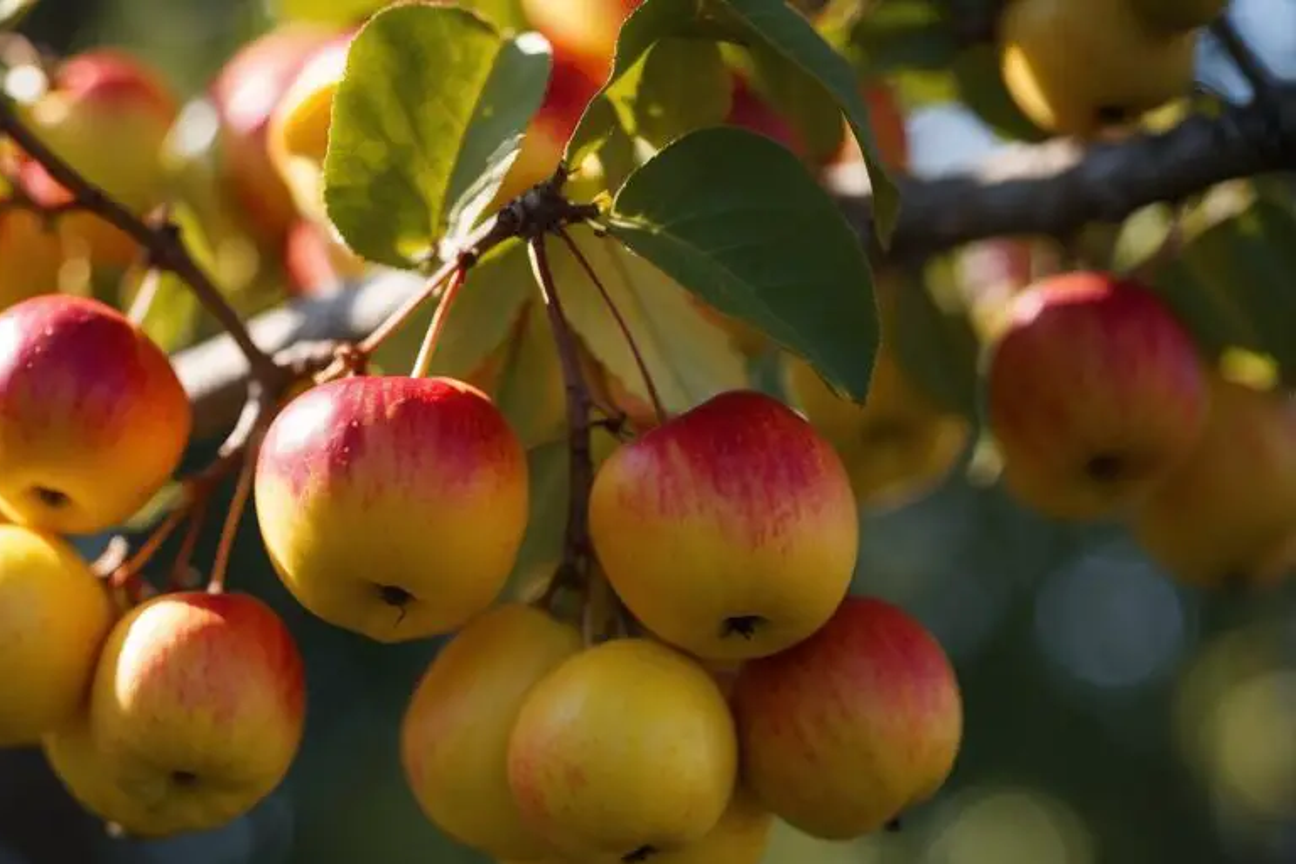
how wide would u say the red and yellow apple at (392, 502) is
3.4 centimetres
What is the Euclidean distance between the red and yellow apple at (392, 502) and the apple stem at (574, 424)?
3.7 centimetres
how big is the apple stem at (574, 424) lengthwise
4.8 centimetres
